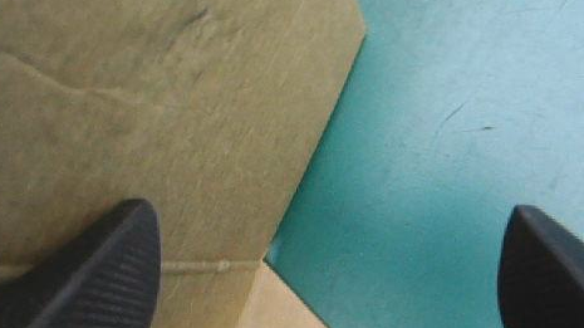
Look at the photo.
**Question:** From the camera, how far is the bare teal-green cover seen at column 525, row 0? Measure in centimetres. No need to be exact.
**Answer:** Approximately 24cm.

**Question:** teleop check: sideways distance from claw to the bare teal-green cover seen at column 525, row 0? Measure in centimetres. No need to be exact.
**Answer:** From here, 8cm right.

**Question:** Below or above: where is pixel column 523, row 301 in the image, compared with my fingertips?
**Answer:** Pixel column 523, row 301 appears below the fingertips in the image.

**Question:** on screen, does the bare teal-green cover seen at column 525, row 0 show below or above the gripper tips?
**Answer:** The bare teal-green cover seen at column 525, row 0 appears above the gripper tips in the shot.

